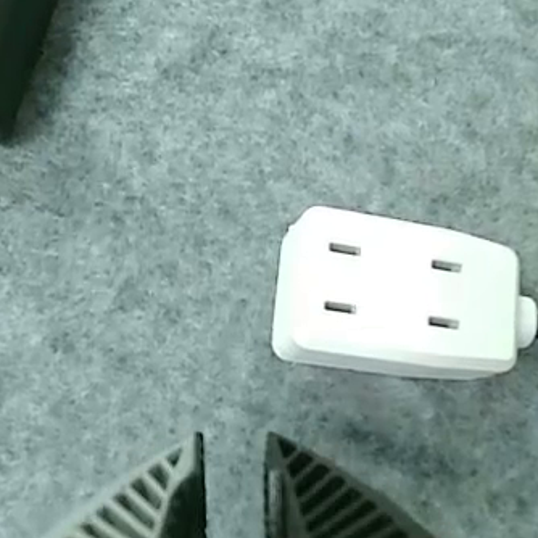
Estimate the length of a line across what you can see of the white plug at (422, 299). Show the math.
Physical size ≈ 5.8 cm
Edges: (277, 280), (537, 314)
Apparent size = √((537 - 277)² + (314 - 280)²) = 262 px
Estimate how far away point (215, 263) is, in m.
0.17
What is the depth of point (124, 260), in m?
0.17
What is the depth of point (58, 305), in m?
0.16
